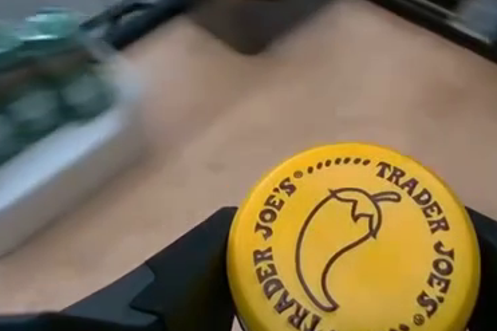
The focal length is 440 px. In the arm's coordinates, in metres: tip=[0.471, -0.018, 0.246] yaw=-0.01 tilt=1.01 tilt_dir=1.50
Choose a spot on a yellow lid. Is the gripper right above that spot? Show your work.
Yellow lid: at (354, 260)
Going straight down, the gripper lands at: (336, 230)
Error right in the picture ~ -0.003 m
Error up in the picture ~ -0.020 m
Picture right, in the arm's axes = (cos(yaw), sin(yaw)) = (cos(-0.01), sin(-0.01)) = (1.000, -0.010)
Picture up, in the arm's axes = (-sin(yaw), cos(yaw)) = (0.010, 1.000)
Move = error right * picture right + error up * picture up = -0.003 * (1.000, -0.010) + (-0.020) * (0.010, 1.000) = (-0.003, -0.020) m
Goal = tip + move = (0.471, -0.018) + (-0.003, -0.020) = (0.468, -0.038) m
Distance to move = sqrt((-0.003)**2 + (-0.020)**2) = 0.02022 m
Lined up (within 0.02 m)? 0.02022 >= 0.02, so no
